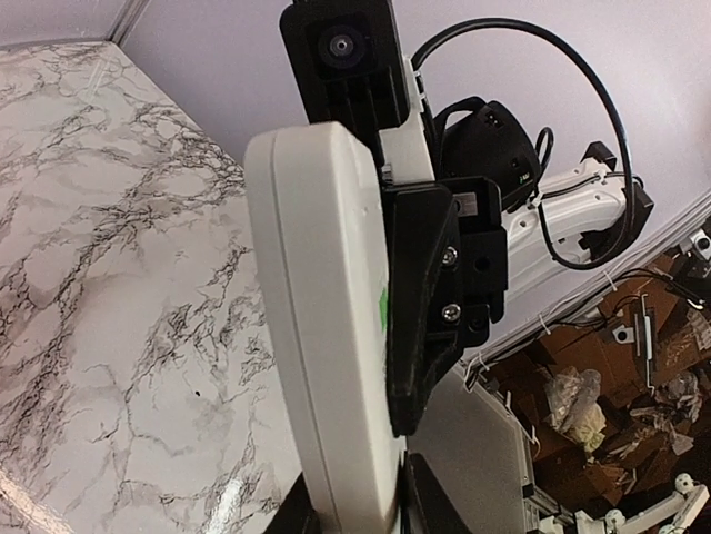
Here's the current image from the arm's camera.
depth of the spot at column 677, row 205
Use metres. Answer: Around 0.548 metres.
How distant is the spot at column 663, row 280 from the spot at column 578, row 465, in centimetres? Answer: Somewhere around 253.4 centimetres.
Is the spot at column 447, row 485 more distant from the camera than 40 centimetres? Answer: yes
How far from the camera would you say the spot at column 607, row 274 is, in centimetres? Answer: It's 61.4 centimetres away.
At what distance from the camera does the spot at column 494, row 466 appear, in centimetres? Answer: It's roughly 62.8 centimetres from the lens.
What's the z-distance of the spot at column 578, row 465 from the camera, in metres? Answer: Looks like 2.317 metres.
